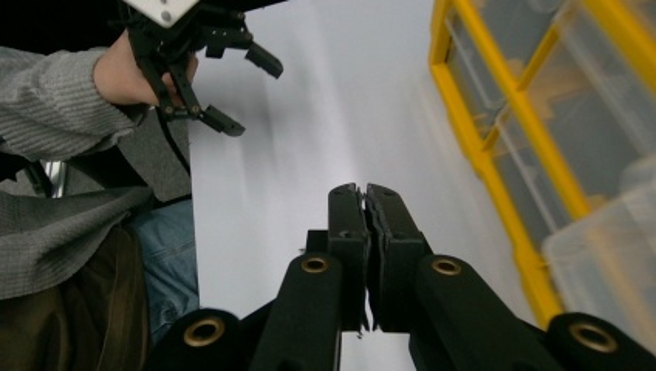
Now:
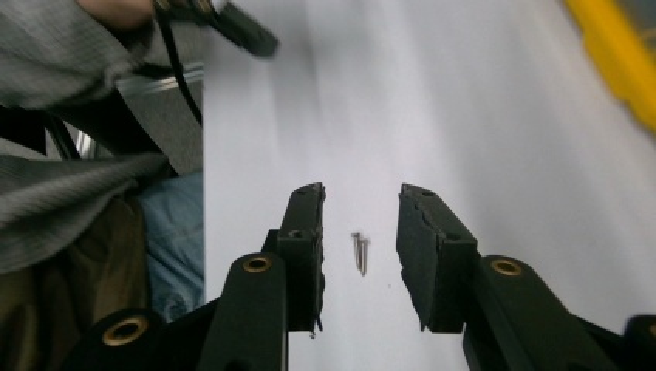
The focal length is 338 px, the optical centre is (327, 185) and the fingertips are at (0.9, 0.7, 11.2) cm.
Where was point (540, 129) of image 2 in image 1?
[420, 176]
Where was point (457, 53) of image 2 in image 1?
[370, 120]
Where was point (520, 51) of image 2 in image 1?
[410, 119]
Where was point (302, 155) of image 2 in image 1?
[264, 196]
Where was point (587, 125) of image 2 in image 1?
[447, 173]
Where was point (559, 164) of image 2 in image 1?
[430, 201]
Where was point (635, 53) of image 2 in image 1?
[469, 128]
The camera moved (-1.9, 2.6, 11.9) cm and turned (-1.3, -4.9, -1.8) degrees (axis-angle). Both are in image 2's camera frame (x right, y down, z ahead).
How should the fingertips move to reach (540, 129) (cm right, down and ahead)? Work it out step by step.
In image 1: (420, 176)
Lens distortion: small
With the camera's turn undone = (420, 176) rotated by (1.3, 4.9, 1.8) degrees = (452, 171)
Disparity in x = 452 − 540 = -88 px
Pixels from centre = 452 − 327 = 125 px
Depth = (focal length × move right − pixels from centre × move ahead) / disparity = (338 × (-1.9) − 125 × 11.9) / (-88) = (-642.2 − 1487.5) / (-88) = -2129.7 / (-88) = 24.2 cm
Right of the camera ≈ 15.4 cm
Down from the camera ≈ -4.1 cm
Offset = (right, down, depth) − fingertips = (15.4, -4.1, 24.2) − (0.9, 0.7, 11.2) = (14.5, -4.8, 13.0) cm
Between the fingers? no
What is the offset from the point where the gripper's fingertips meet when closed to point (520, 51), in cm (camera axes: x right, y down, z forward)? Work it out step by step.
In image 1: (410, 119)
Lens distortion: small
With the camera's turn undone = (410, 119) rotated by (1.3, 4.9, 1.8) degrees = (444, 112)
Disparity in x = 444 − 520 = -76 px
Pixels from centre = 444 − 327 = 117 px
Depth = (focal length × move right − pixels from centre × move ahead) / disparity = (338 × (-1.9) − 117 × 11.9) / (-76) = (-642.2 − 1392.3) / (-76) = -2034.5 / (-76) = 26.8 cm
Right of the camera ≈ 15.5 cm
Down from the camera ≈ -10.7 cm
Offset = (right, down, depth) − fingertips = (15.5, -10.7, 26.8) − (0.9, 0.7, 11.2) = (14.6, -11.4, 15.6) cm
Between the fingers? no
